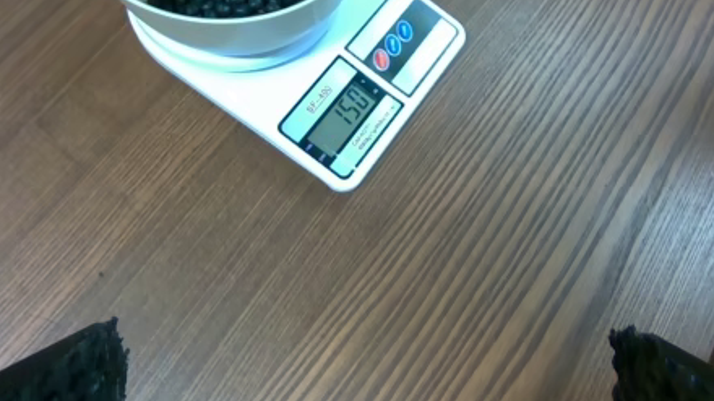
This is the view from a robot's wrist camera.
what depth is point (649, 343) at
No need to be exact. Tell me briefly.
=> About 9 centimetres.
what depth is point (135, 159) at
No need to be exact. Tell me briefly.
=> About 34 centimetres.
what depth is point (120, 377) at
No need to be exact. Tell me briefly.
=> About 10 centimetres.
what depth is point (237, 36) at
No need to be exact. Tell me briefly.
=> About 27 centimetres.
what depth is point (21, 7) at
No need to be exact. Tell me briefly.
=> About 36 centimetres.
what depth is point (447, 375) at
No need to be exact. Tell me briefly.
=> About 32 centimetres.
